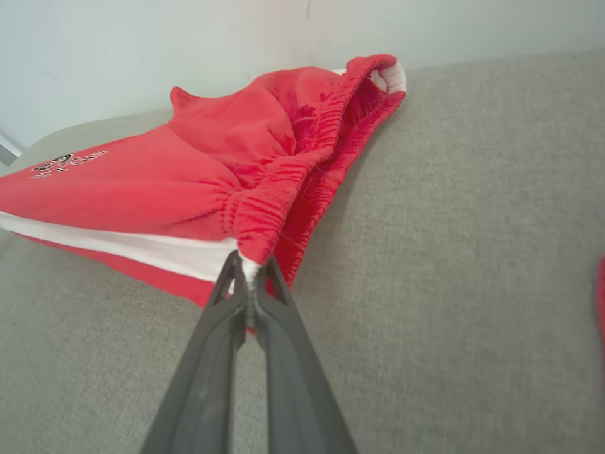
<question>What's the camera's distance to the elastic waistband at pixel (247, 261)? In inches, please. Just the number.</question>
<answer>3.6</answer>
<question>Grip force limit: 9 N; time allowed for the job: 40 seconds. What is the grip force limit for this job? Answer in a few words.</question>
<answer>9 N</answer>
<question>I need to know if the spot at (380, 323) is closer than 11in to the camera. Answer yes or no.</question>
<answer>yes</answer>
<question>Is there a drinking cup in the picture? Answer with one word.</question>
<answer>No</answer>
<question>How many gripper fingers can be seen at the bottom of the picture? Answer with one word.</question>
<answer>Two</answer>
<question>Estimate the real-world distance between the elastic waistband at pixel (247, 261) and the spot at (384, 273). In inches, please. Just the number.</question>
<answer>3.0</answer>
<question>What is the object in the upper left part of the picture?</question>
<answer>It is a red piece of clothing with a white stripe.</answer>
